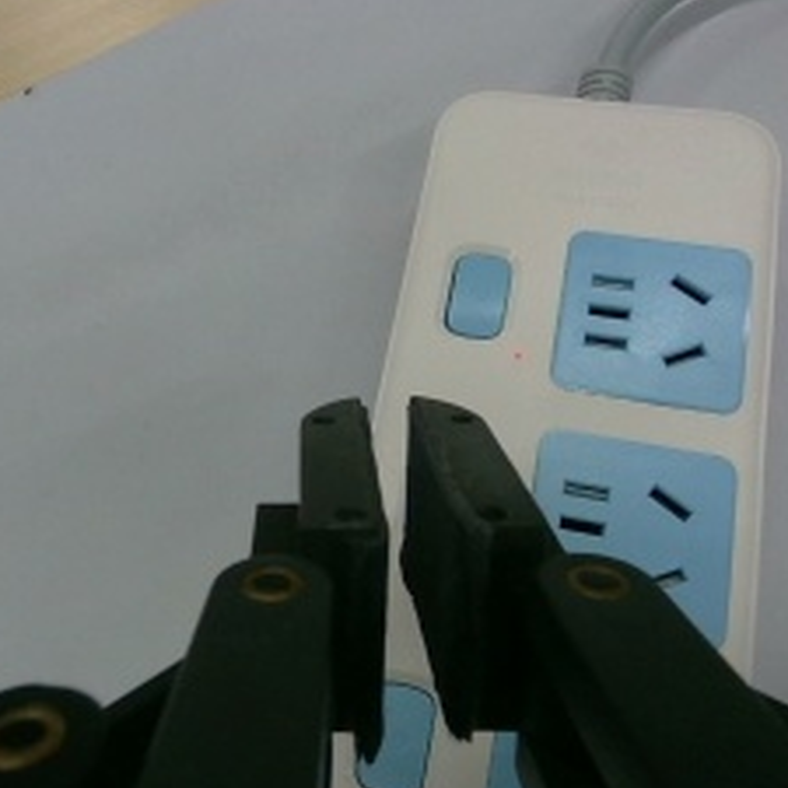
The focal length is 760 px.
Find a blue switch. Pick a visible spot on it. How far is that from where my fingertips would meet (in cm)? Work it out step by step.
Where the fingertips would meet: at (390, 460), depth ≈ 11.4 cm
Blue switch: at (478, 292), depth ≈ 15.1 cm
Forward = object depth - fingertip depth = 15.1 - 11.4 = 3.7 cm
Right of the fingertips ≈ 2.1 cm
Down from the fingertips ≈ -3.1 cm
Total distance = √(forward² + right² + down²) = √(3.7² + 2.1² + (-3.1)²) = 5.3 cm
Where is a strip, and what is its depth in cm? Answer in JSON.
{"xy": [590, 183], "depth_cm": 15.5}
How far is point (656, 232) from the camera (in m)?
0.15
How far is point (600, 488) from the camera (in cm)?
13.5
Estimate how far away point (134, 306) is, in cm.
19.6
